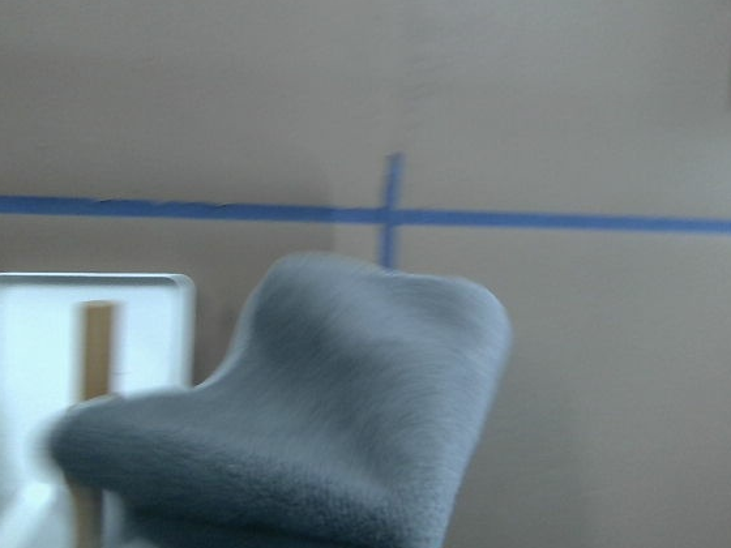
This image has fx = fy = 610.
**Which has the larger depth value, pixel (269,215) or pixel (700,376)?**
Pixel (700,376)

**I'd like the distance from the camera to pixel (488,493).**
0.404 metres

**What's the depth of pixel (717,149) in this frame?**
0.422 metres

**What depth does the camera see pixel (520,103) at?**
0.385 metres

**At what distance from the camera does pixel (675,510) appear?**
0.440 metres

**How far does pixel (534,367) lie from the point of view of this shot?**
0.404 metres

